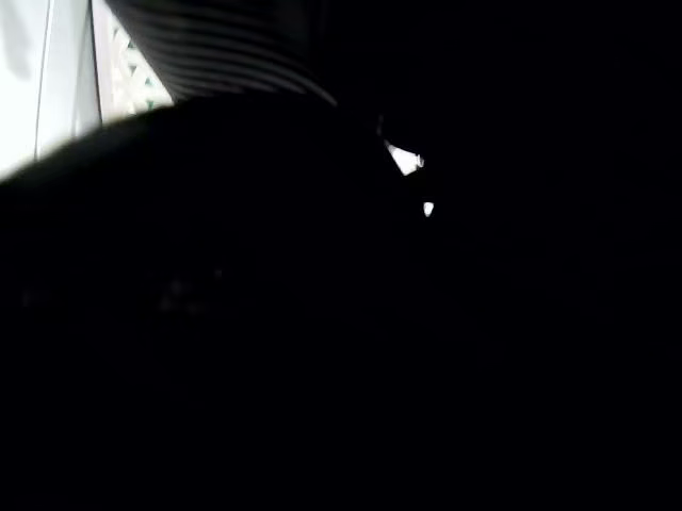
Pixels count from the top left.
By what amount is the spot at pixel 214,50 deeper than the spot at pixel 275,87?
5 cm
How far does the spot at pixel 174,27 lie from the point of view of this shot?
19 cm
The spot at pixel 270,62 further away than the spot at pixel 243,49?
No
How far away does the spot at pixel 190,60 sit from the point where this was shot?
20 cm
At what distance from the camera does the spot at pixel 175,26 appear?
19 cm
